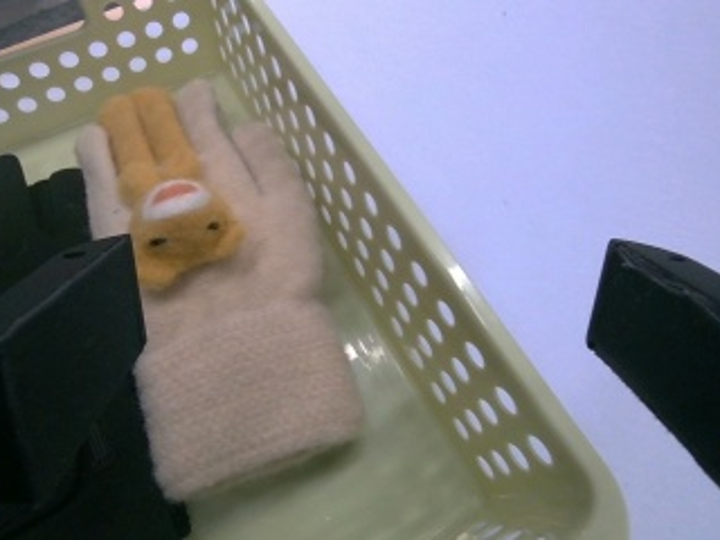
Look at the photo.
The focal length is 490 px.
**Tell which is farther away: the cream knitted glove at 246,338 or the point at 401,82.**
the point at 401,82

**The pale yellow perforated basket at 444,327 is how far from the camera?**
approximately 15.6 cm

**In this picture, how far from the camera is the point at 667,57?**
approximately 30.6 cm

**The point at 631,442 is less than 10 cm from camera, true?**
no

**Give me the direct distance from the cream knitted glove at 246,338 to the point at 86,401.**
approximately 9.4 cm

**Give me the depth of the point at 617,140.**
approximately 27.5 cm

